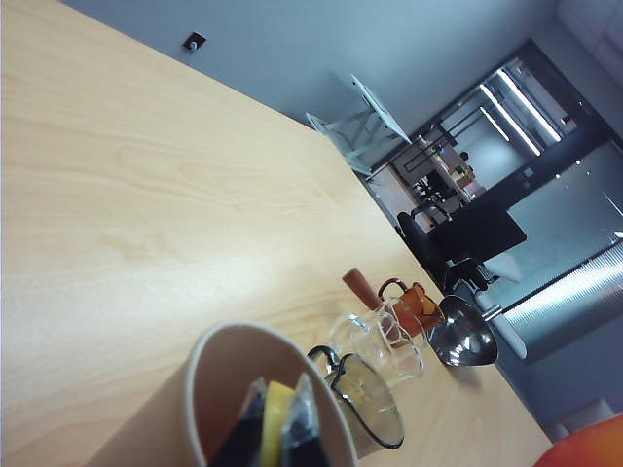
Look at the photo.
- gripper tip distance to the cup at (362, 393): 20.1 cm
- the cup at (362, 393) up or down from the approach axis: down
